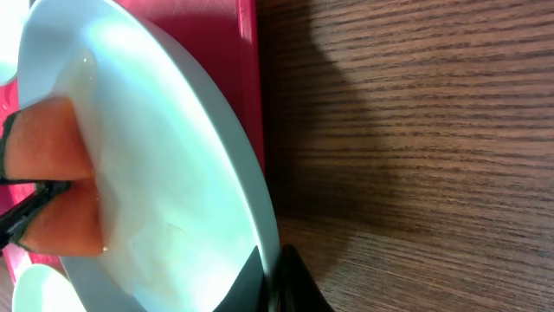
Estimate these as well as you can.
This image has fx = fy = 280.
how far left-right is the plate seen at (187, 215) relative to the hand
Left by 1.5 in.
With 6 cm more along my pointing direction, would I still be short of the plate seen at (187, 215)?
Nope.
